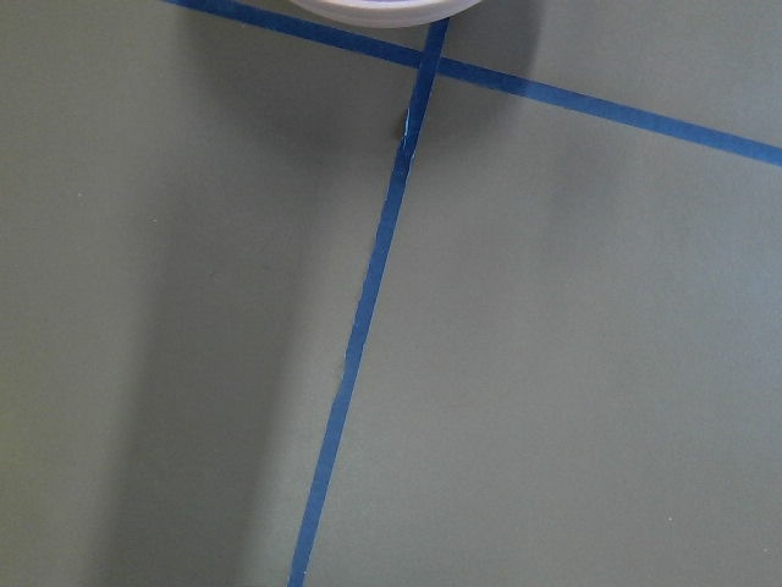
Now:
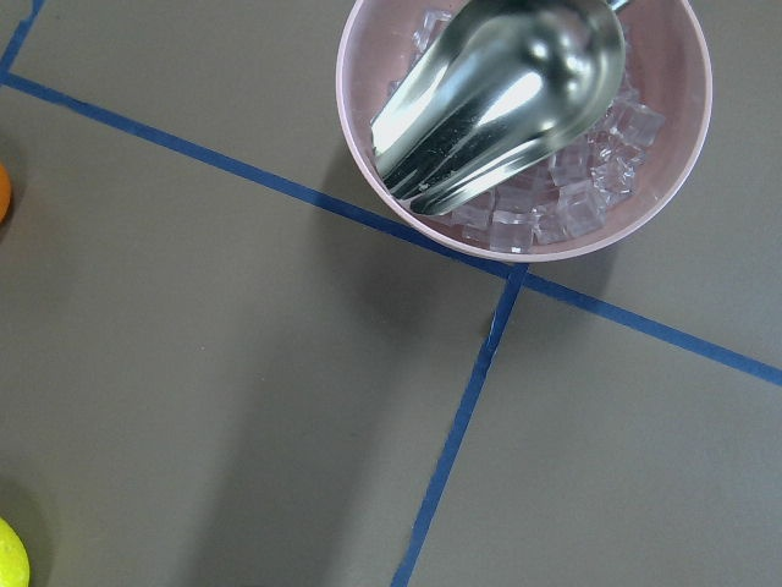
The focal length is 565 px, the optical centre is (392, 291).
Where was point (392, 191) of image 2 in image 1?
out of view
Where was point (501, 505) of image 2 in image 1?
[437, 320]
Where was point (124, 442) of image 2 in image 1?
[15, 310]
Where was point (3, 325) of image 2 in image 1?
out of view
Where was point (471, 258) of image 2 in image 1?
[374, 45]
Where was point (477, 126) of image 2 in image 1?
out of view
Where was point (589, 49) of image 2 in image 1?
out of view
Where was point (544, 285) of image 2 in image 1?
[461, 70]
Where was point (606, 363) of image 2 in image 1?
[539, 152]
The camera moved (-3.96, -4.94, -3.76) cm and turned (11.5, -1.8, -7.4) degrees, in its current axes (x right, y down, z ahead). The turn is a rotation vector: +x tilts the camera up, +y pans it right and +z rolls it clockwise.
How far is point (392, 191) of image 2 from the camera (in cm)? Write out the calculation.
Match in image 1: out of view, so can't triangulate
Depth by eye ≈ 33.3 cm
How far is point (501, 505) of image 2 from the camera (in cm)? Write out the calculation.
Match in image 1: (437, 320)
Lens distortion: small
Corrected for the turn = (437, 320) rotated by (-11.5, 1.8, 7.4) degrees = (445, 443)
Disparity in y = 443 − 505 = -62 px
Pixels from centre = 443 − 291 = 152 px
Depth = (focal length × move down − pixels from centre × move ahead) ÷ disparity = (565 × (-4.94) − 152 × (-3.76)) ÷ (-62) = (-2791.1 − (-571.52)) ÷ (-62) = -2219.58 ÷ (-62) = 35.8 cm
